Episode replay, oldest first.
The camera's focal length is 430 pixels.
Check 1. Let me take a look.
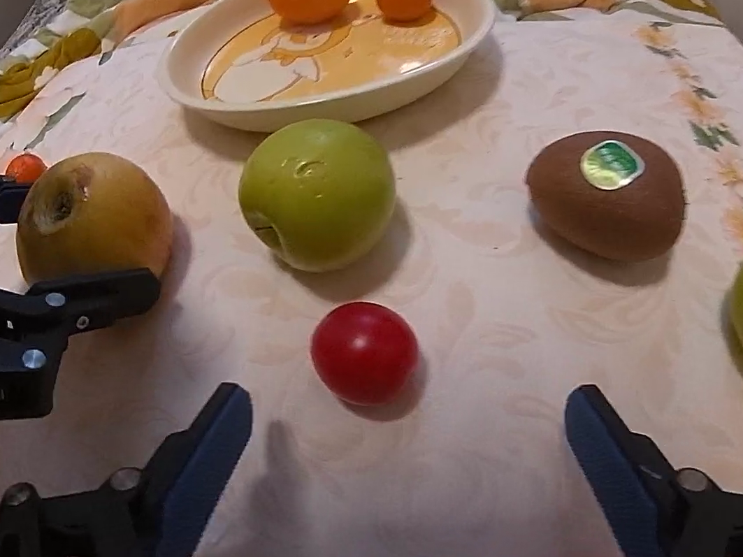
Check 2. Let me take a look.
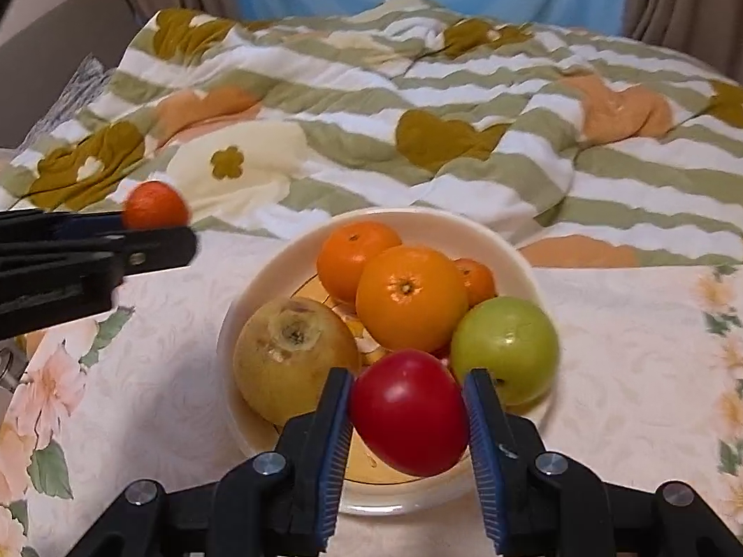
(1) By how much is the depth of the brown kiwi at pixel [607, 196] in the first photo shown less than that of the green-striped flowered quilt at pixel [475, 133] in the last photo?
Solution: 53.8 centimetres.
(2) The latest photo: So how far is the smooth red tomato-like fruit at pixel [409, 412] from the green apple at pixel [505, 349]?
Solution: 9.8 centimetres.
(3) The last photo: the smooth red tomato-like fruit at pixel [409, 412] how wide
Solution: 2.9 centimetres.
